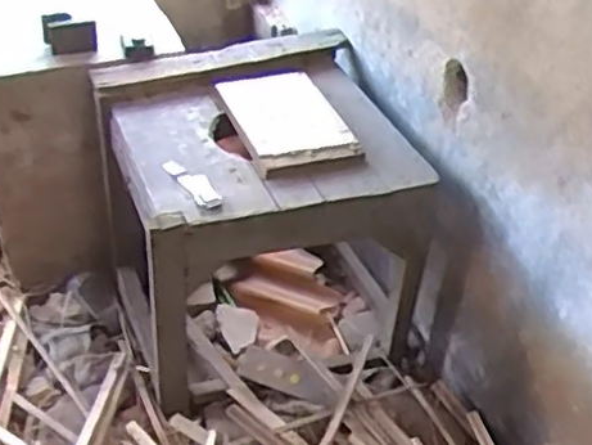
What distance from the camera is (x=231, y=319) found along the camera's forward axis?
1469mm

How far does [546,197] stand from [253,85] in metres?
0.479

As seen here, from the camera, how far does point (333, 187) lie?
1.093 meters

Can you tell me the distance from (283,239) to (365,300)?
443 mm

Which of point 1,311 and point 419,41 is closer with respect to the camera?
point 419,41

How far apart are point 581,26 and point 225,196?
48.0 centimetres

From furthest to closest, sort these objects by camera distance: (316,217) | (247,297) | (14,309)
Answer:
(247,297)
(14,309)
(316,217)

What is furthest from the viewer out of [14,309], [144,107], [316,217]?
[14,309]

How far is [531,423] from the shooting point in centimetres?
115.9

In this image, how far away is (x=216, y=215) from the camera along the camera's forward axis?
3.435 feet

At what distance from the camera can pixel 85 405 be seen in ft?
4.101

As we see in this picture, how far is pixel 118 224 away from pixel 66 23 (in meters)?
0.330

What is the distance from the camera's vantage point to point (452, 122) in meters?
1.177

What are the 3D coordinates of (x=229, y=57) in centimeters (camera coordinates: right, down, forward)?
(-10.9, -26.8, 131.2)

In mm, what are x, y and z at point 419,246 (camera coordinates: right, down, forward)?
(187, 36, 1233)

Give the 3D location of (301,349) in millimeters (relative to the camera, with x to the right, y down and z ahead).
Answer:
(9, 213, 1361)

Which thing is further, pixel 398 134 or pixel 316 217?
pixel 398 134

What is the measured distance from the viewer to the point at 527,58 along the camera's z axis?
98.2 cm

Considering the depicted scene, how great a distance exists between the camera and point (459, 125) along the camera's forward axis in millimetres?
1165

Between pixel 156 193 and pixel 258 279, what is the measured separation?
47.3 cm

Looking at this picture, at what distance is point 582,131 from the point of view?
932mm

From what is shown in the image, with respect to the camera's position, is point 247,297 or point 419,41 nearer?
point 419,41

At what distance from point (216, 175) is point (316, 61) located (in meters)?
0.338
